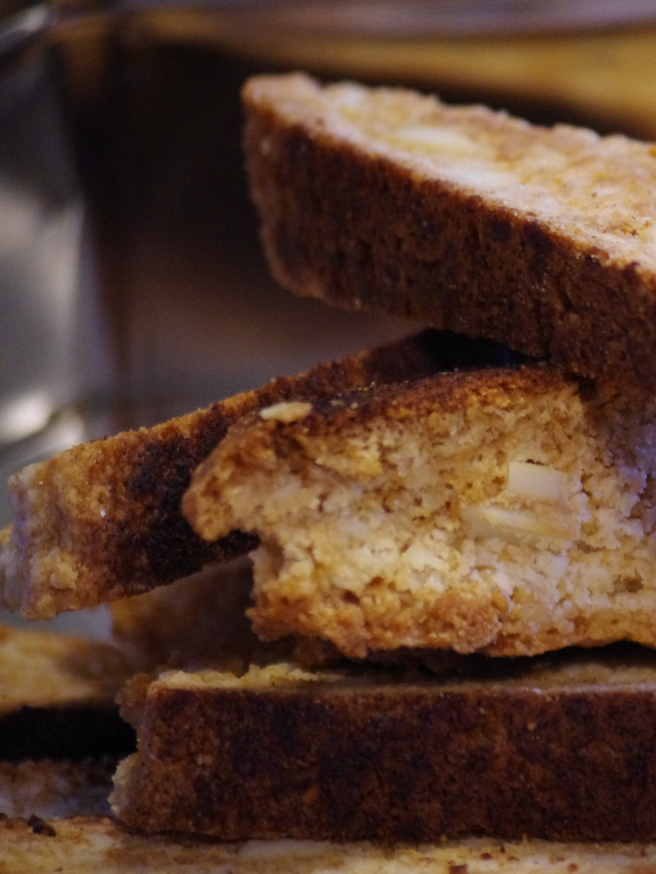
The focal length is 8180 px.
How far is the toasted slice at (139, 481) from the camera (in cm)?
84.2
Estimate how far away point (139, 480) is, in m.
0.83
